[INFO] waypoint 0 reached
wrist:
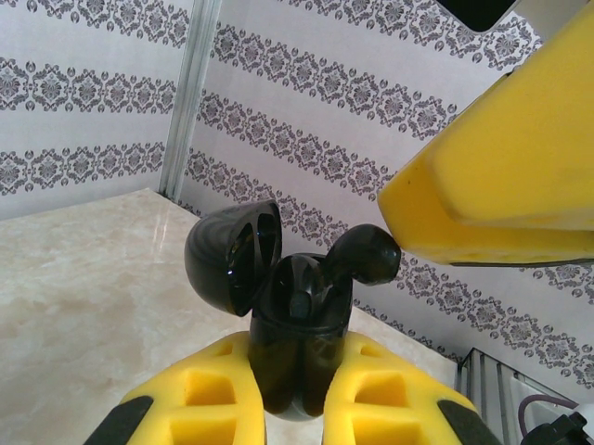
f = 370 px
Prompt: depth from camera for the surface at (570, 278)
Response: 0.567 m

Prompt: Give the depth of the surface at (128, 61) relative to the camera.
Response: 0.642 m

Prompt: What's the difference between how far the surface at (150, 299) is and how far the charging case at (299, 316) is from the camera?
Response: 0.440 m

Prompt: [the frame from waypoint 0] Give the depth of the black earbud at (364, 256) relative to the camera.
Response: 0.085 m

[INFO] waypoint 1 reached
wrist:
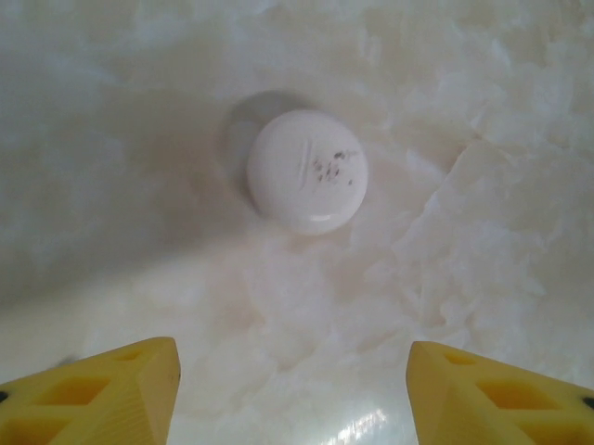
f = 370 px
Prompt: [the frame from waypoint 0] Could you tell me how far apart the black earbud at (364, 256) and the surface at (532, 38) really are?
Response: 0.607 m

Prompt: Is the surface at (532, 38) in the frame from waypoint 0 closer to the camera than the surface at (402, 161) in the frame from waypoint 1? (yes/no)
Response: no

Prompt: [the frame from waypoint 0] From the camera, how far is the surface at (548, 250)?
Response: 0.086 m

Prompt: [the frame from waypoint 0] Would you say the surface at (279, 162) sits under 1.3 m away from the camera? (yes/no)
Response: yes

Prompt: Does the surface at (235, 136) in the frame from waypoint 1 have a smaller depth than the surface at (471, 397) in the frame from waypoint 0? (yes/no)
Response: yes

